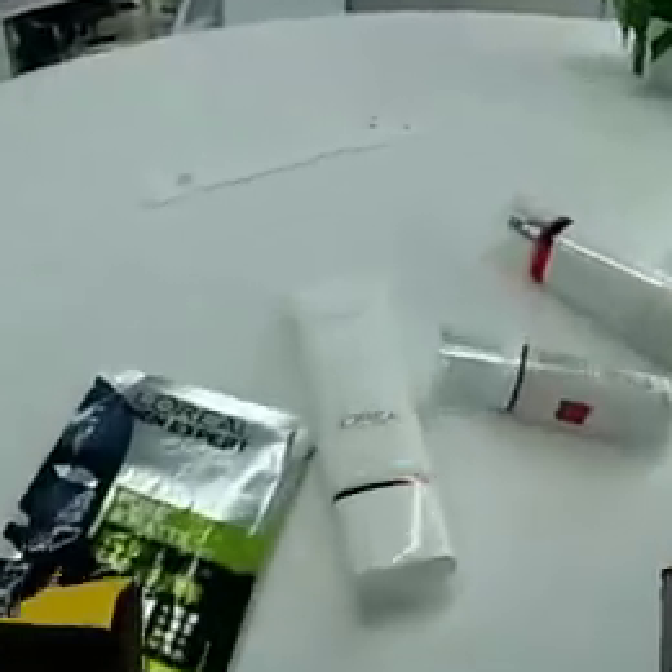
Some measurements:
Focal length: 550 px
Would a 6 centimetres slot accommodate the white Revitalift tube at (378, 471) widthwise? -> Yes
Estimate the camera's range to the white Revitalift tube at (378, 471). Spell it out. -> Twenty centimetres
